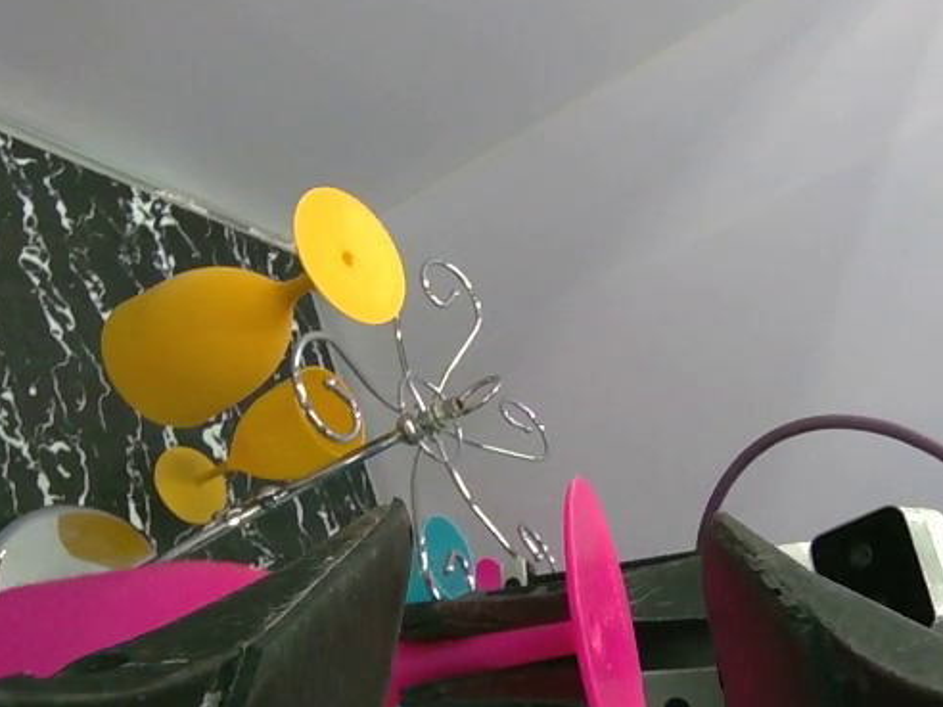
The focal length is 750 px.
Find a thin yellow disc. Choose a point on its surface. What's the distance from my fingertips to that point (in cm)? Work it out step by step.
Where the fingertips would meet: pixel (552, 518), depth ≈ 14.9 cm
Thin yellow disc: pixel (347, 250), depth ≈ 38.8 cm
Ahead = object depth - fingertip depth = 38.8 - 14.9 = 23.9 cm
Right of the fingertips ≈ -10.9 cm
Down from the fingertips ≈ -10.8 cm
Straight-line distance = √(ahead² + right² + down²) = √(23.9² + (-10.9)² + (-10.8)²) = 28.4 cm
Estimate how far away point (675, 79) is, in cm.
88.4
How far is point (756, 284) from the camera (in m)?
0.816
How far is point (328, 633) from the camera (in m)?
0.093
